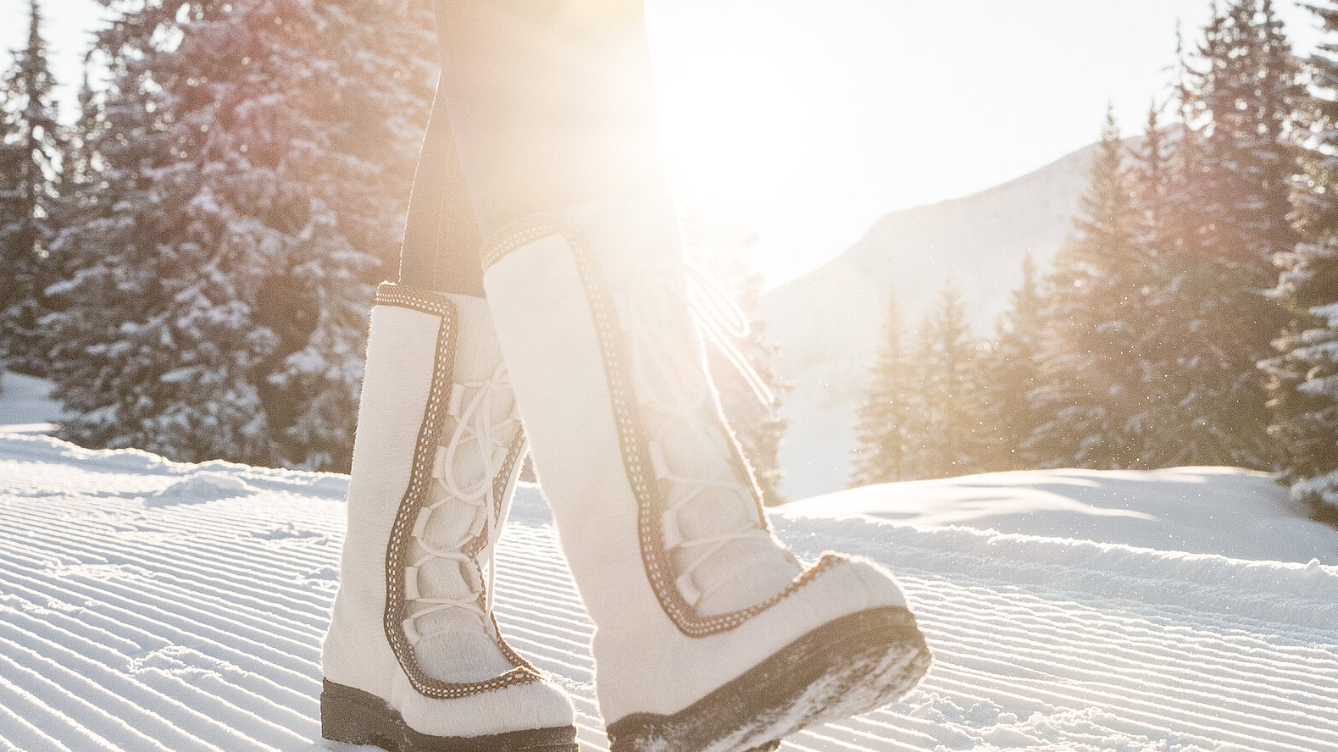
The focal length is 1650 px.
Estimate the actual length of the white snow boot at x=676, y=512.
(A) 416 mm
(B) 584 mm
A

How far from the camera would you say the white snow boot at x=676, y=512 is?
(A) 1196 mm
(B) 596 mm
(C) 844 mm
A

